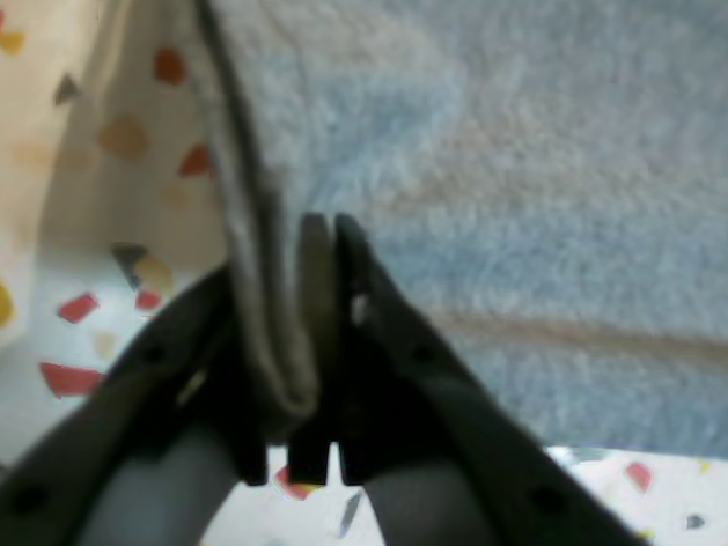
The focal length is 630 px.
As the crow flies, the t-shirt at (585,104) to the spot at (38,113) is 13.8 centimetres.
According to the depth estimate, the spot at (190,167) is 15.5 centimetres from the camera.
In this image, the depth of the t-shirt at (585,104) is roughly 17.4 centimetres.
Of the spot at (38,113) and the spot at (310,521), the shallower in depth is the spot at (38,113).
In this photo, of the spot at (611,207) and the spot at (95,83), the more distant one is the spot at (611,207).
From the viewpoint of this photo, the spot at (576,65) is 17.3 centimetres away.
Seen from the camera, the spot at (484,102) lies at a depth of 16.3 centimetres.
